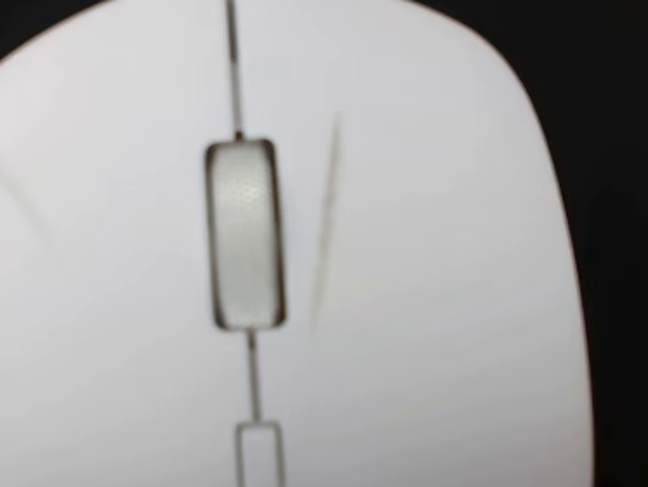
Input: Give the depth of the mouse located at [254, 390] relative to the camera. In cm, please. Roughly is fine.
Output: 9 centimetres
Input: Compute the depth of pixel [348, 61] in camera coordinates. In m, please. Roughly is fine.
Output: 0.10 metres
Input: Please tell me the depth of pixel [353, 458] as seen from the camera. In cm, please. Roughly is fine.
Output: 9 centimetres
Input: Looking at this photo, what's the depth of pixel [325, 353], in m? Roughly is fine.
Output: 0.09 metres
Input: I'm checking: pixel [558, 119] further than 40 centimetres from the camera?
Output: No
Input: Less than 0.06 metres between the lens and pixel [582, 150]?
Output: No
